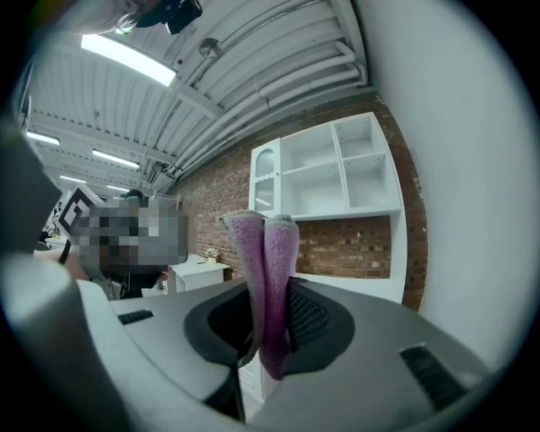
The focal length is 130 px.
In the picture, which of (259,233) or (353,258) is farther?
(353,258)

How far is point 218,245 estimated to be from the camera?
1.695 m

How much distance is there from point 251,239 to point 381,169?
97.5 centimetres

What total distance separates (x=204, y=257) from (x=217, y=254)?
1.590 ft

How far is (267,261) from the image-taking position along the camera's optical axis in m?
0.090

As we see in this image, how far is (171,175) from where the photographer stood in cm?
278.2

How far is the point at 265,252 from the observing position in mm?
92

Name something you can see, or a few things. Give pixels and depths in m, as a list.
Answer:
- cloth (270,271): 0.090 m

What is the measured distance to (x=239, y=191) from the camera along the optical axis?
5.248 ft

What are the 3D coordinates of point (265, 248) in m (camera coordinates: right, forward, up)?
(-0.004, 0.092, -0.026)

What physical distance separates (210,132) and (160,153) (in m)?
1.858

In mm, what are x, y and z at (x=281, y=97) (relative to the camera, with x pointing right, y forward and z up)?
(117, 1073, 1234)

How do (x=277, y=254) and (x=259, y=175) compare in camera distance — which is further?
(x=259, y=175)

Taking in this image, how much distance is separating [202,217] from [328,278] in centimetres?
205.0

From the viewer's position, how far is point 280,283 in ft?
0.293

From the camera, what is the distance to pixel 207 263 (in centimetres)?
150.0

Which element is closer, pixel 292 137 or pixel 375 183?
pixel 375 183

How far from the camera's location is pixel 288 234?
0.320 ft
